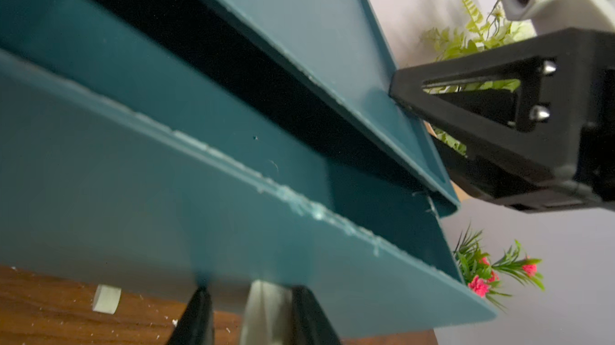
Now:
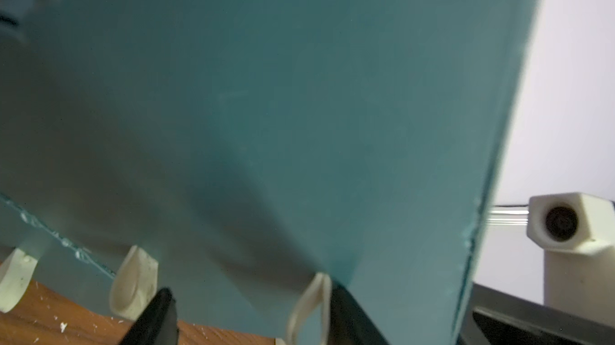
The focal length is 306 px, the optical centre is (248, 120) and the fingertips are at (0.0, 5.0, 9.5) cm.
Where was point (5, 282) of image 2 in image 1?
[102, 293]
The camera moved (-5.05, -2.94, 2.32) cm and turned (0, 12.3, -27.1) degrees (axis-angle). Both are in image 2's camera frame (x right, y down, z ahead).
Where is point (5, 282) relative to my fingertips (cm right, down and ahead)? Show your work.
Same point in image 1: (102, 293)
Lens distortion: small
Without the rotation = (102, 293) rotated by (0, -12.3, 27.1) degrees = (-66, 206)
Disparity in y = 206 - 282 = -76 px
Pixels from centre = 206 - 120 = 86 px
Depth = (focal length * move down - pixels from centre * move ahead) / disparity = (306 * (-2.94) - 86 * 2.32) / (-76) = (-899.64 - 199.52) / (-76) = -1099.16 / (-76) = 14.5 cm
Right of the camera ≈ -11.6 cm
Down from the camera ≈ 7.2 cm
From the fingertips = (right, down, depth) - fingertips = (-11.6, 7.2, 14.5) - (0.0, 5.0, 9.5) = (-11.6, 2.2, 5.0) cm
Is that point where the fingertips would close? no
